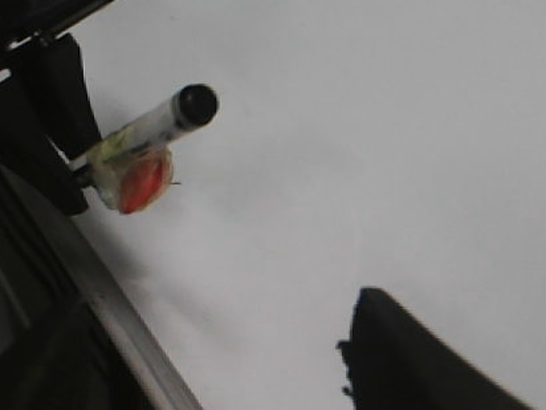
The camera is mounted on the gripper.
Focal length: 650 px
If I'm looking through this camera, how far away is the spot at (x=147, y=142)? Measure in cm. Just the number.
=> 23.6
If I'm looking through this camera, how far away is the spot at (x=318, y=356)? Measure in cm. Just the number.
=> 32.0
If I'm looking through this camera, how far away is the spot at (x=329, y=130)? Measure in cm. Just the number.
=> 36.0
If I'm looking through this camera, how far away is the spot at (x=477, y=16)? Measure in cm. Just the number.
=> 34.8
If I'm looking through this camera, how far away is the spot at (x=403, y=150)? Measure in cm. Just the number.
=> 33.8
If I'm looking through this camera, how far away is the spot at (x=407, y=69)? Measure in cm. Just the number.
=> 35.3
